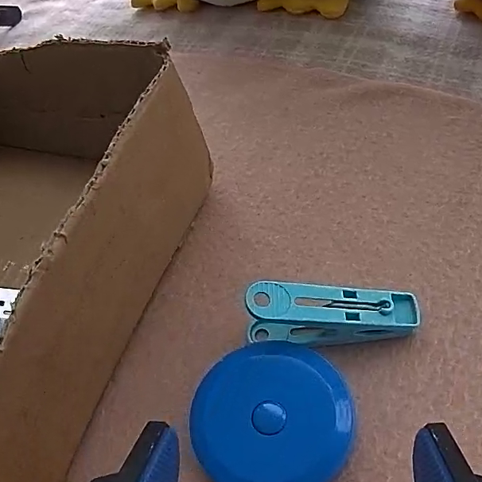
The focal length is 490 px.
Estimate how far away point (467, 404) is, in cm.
14.8
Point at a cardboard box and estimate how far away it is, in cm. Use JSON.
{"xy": [51, 170], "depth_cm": 21.2}
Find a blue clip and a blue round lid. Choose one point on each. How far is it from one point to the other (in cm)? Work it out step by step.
Blue clip: at (307, 314), depth ~ 14.3 cm
Blue round lid: at (272, 411), depth ~ 14.1 cm
Difference across the image ~ 3.0 cm
Depth difference = 14.3 - 14.1 = 0.2 cm
Straight-line distance = sqrt(difference across the image**2 + depth difference**2) = sqrt(3.0**2 + 0.2**2) = 3.0 cm
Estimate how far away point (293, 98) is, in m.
0.218
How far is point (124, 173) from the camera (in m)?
0.130
